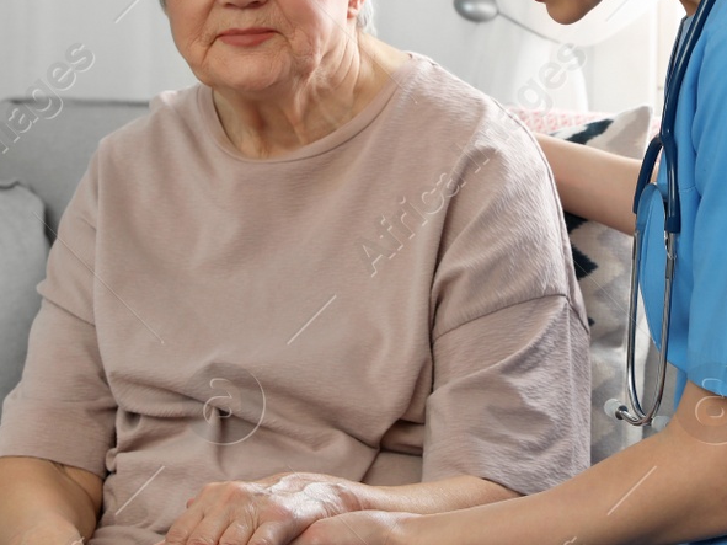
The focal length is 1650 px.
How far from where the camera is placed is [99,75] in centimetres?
310

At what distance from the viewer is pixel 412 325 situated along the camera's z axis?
163 centimetres

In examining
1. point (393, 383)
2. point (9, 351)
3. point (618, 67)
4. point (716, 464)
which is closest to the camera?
point (716, 464)

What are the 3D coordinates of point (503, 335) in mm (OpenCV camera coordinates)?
(138, 61, 1616)

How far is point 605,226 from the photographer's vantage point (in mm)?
1851

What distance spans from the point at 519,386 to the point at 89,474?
503 millimetres

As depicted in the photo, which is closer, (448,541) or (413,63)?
(448,541)

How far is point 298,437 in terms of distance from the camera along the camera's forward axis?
1694 millimetres

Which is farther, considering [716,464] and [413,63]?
[413,63]

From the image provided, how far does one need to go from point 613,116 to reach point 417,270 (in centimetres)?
46

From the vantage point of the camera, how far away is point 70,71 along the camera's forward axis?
311cm

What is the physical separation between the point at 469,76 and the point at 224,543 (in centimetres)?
155

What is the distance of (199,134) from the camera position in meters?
1.85

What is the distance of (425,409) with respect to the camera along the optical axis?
168cm

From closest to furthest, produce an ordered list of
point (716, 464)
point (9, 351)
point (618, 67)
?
point (716, 464)
point (9, 351)
point (618, 67)

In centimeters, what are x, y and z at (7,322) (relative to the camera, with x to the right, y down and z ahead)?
(-47, 6, 221)

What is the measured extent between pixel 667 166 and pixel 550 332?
0.35 m

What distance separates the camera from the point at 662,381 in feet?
4.36

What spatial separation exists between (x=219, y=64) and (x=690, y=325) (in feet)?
2.29

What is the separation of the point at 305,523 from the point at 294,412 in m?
0.32

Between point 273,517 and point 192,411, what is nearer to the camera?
point 273,517

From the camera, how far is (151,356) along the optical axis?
1.75 meters

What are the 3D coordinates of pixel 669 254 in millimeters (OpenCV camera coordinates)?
(246, -15, 1312)
